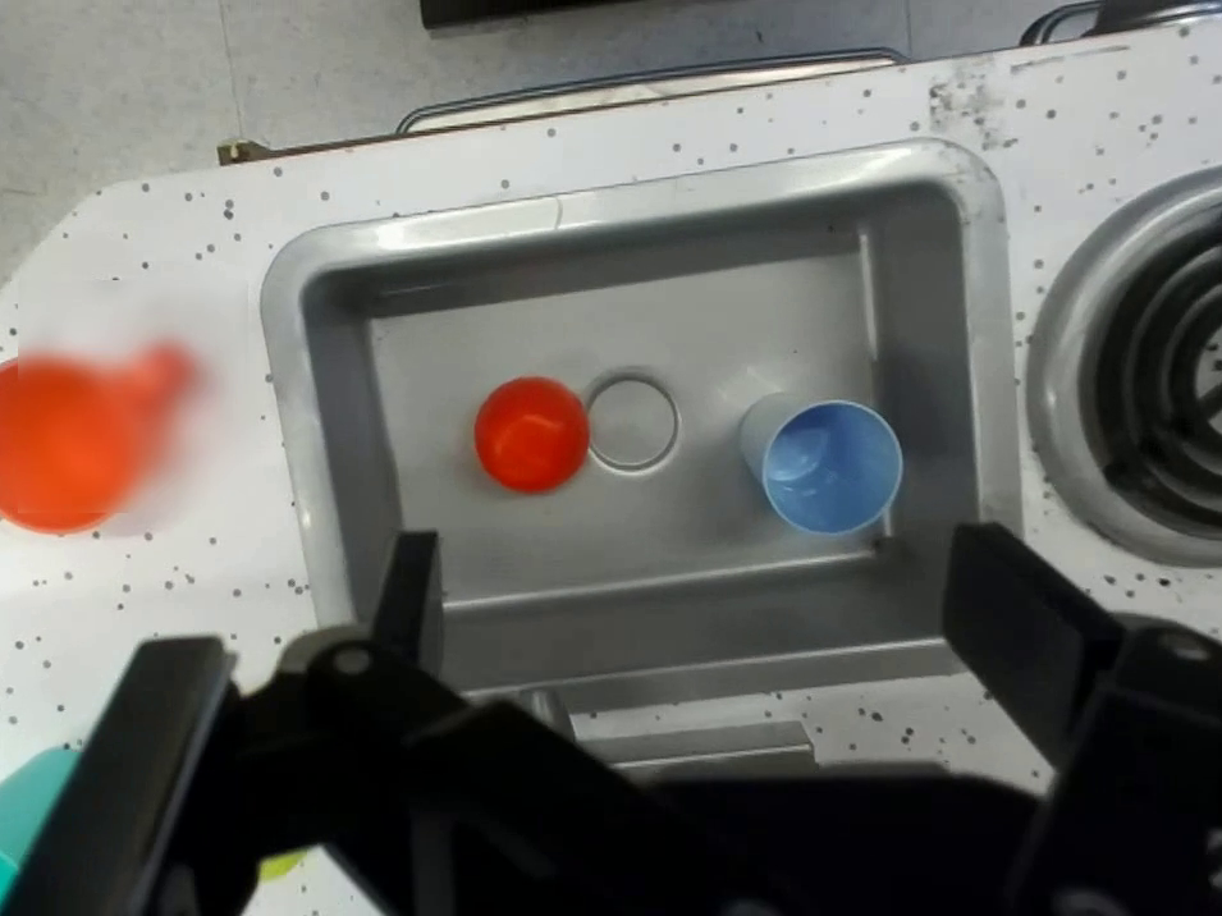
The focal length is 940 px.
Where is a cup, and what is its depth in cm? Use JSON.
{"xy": [833, 470], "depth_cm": 31.9}
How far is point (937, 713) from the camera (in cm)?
32.0
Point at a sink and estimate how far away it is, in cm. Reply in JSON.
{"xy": [621, 537], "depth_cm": 38.8}
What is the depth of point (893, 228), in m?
0.333
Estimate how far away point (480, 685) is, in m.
0.337
